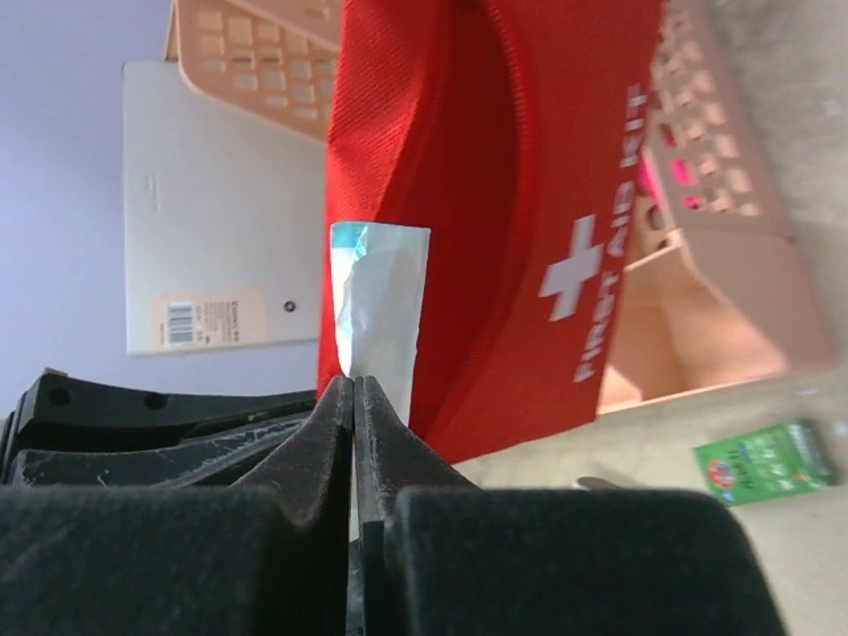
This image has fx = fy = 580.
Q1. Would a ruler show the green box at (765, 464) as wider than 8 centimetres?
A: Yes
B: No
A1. B: No

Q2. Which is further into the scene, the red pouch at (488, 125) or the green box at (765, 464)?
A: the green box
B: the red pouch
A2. A: the green box

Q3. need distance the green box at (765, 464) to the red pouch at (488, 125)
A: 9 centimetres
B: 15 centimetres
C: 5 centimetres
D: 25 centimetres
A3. D: 25 centimetres

